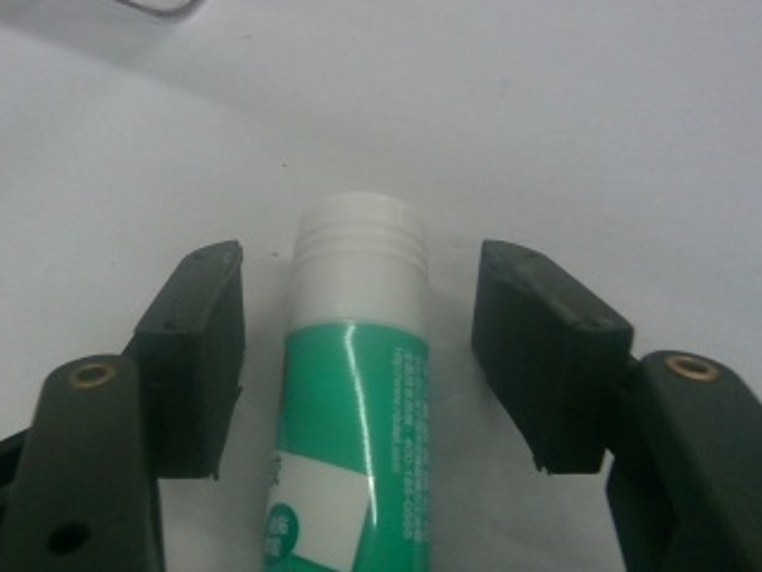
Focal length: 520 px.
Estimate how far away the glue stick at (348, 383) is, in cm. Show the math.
Real size ≈ 2.3 cm
Opposite edges: (284, 383), (427, 383)
Size in the image = 427 - 284 = 143 px
Depth = focal length · real size / size in the image = 520 · 2.3 / 143 = 8.4 cm
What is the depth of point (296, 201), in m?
0.123
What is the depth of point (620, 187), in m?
0.127
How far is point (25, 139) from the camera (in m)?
0.130
